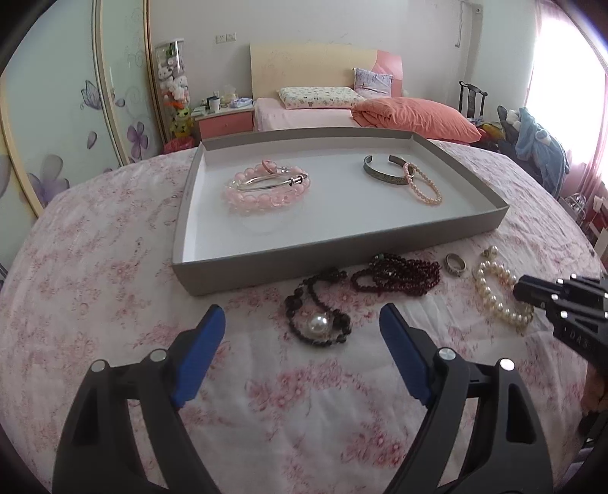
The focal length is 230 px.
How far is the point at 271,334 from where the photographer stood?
0.439 feet

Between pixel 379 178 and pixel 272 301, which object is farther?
pixel 379 178

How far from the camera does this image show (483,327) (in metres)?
0.131

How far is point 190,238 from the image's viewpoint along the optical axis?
0.552ft

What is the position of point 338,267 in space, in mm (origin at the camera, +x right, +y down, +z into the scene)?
(25, 14, 165)

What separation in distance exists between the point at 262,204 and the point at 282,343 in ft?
0.416

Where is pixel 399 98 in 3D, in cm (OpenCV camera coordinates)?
(59.1, -90.9, 112.4)

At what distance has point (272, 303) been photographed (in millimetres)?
149

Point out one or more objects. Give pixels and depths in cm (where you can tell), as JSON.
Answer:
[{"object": "grey tray", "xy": [380, 252], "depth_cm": 16.5}, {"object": "dark bead bracelet", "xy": [318, 313]}, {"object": "dark red bead strand", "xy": [397, 272]}]

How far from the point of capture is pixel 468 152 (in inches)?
15.34

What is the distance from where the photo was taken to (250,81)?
164.0 cm

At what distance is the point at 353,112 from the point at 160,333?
5.373ft

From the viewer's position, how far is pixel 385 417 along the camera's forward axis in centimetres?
9.8

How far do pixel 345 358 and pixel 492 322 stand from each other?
126 millimetres

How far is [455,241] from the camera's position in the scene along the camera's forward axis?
19.1 cm

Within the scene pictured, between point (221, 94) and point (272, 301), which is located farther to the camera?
point (221, 94)

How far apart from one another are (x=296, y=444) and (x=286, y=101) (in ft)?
6.031
